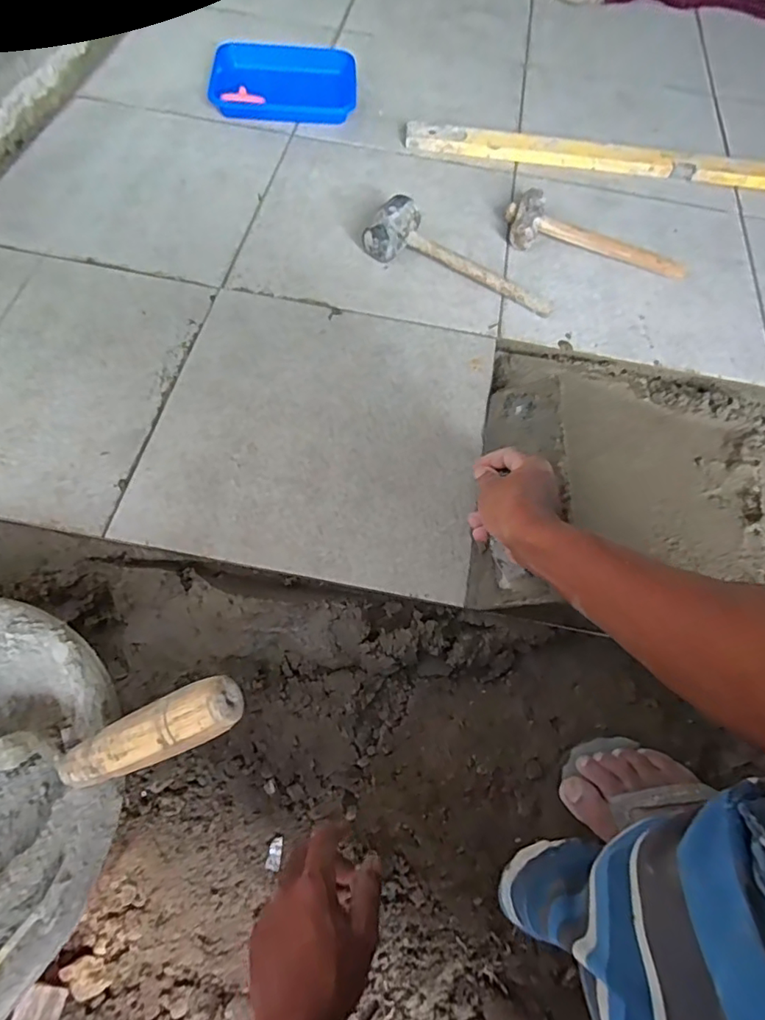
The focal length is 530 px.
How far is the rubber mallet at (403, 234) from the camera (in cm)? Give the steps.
Edges: (391, 197), (547, 316)
Real size across the line of sight ≈ 28.4 cm
Size in pixels = √((547 - 391)² + (316 - 197)²) = 196 px
Depth = focal length · real size / size in pixels = 530 · 28.4 / 196 = 76.8 cm
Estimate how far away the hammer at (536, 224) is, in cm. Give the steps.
Edges: (508, 235), (684, 268)
Real size across the line of sight ≈ 28.2 cm
Size in pixels = √((684 - 508)² + (268 - 235)²) = 179 px
Depth = focal length · real size / size in pixels = 530 · 28.2 / 179 = 83.5 cm
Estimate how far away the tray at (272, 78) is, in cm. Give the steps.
Edges: (208, 80), (357, 89)
Real size across the line of sight ≈ 27.6 cm
Size in pixels = √((357 - 208)² + (89 - 80)²) = 149 px
Depth = focal length · real size / size in pixels = 530 · 27.6 / 149 = 98.2 cm
